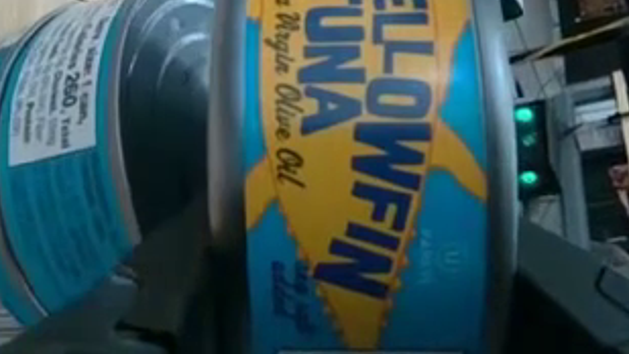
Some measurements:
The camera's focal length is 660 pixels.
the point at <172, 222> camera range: 9.0 cm
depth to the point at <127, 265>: 7.6 cm
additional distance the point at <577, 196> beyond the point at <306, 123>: 302.7 cm
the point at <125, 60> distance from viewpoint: 11.8 cm
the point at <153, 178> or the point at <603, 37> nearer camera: the point at <153, 178>
